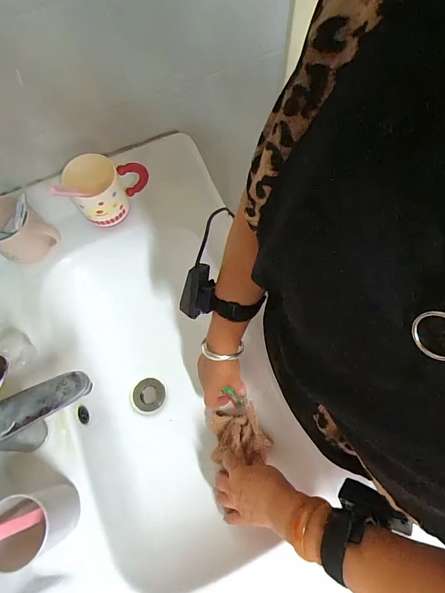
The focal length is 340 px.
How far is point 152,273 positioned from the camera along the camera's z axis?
0.654 m

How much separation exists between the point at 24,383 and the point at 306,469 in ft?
1.416

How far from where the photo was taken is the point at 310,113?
7.89 inches

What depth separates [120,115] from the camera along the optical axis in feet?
1.951

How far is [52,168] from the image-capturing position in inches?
23.99

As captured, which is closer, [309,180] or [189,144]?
[309,180]

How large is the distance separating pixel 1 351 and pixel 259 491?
42.1 centimetres

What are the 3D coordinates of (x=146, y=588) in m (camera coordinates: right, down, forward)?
(-0.095, 0.367, 0.422)

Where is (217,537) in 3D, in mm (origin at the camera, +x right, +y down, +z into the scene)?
(-7, 373, 519)

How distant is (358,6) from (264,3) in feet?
1.936

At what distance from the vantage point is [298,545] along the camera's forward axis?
0.351 meters

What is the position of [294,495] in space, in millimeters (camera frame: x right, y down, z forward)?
(81, 222, 374)

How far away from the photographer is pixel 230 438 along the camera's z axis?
0.547 metres

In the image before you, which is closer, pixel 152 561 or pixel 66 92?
pixel 152 561

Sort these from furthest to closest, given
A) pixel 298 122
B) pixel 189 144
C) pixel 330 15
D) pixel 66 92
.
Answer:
pixel 189 144
pixel 66 92
pixel 298 122
pixel 330 15

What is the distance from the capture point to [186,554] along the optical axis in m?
0.489

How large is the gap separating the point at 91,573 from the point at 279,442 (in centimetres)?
30.5

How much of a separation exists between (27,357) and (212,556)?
40.3 cm

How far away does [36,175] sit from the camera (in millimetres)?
610

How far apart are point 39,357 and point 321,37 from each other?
21.51 inches

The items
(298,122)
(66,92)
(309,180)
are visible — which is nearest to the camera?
(298,122)

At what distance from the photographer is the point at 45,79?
48.5cm

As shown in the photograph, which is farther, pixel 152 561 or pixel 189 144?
pixel 189 144
